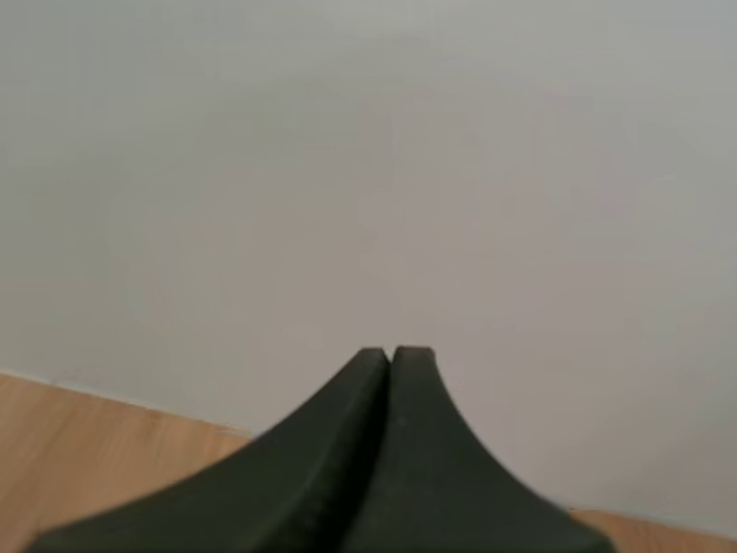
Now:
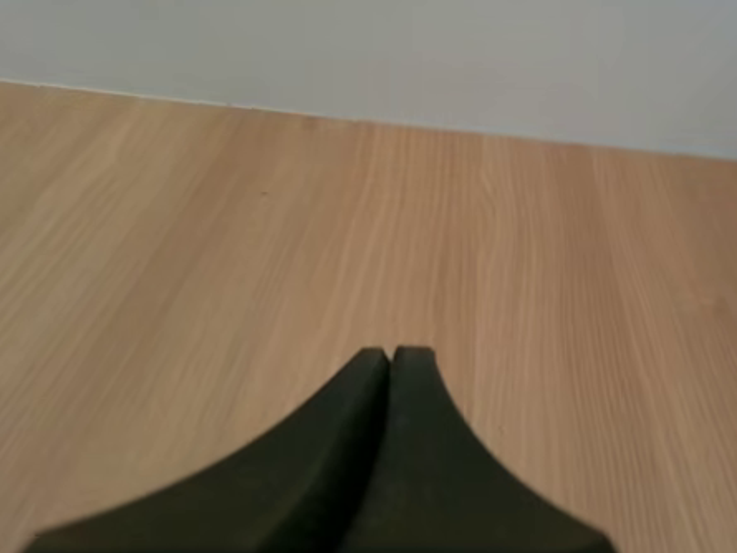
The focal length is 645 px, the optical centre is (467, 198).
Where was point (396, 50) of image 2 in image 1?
[260, 367]
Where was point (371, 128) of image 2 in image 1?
[219, 437]
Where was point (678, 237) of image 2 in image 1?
out of view
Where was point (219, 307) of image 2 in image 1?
out of view
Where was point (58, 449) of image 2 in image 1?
out of view
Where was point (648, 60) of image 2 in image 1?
[521, 414]
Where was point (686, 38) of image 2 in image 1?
[561, 401]
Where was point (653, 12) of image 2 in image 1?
[530, 375]
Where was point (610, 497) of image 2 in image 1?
out of view
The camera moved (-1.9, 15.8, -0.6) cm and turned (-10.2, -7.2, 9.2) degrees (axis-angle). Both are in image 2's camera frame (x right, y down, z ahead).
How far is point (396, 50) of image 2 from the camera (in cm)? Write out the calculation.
In image 1: (260, 367)
Lens distortion: small
Without the rotation = (260, 367) rotated by (10.2, 7.2, -9.2) degrees = (370, 268)
Disparity in y = 268 - 50 = 218 px
Pixels from centre = 268 - 198 = 70 px
Depth = (focal length * move down - pixels from centre * move ahead) / disparity = (645 * 15.8 - 70 * (-0.6)) / 218 = (10191 - (-42)) / 218 = 10233 / 218 = 46.9 cm
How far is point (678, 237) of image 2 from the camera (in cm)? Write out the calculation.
In image 1: out of view, so can't triangulate
Depth ≈ 42.3 cm
